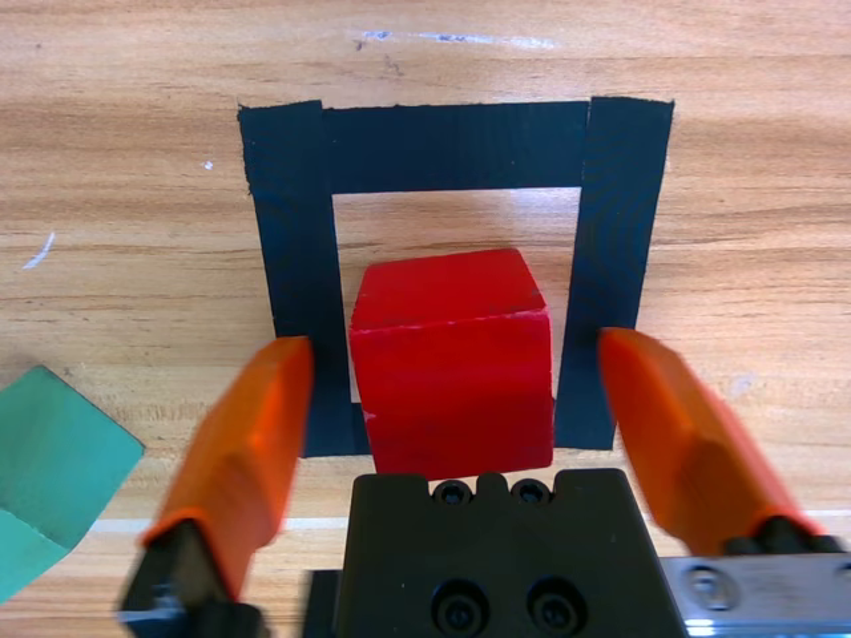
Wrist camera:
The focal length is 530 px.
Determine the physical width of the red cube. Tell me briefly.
Approximately 39 mm.
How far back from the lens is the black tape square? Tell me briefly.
Roughly 126 mm from the viewpoint.
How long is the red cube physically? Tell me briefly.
Somewhere around 55 mm.
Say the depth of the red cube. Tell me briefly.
Roughly 103 mm from the viewpoint.
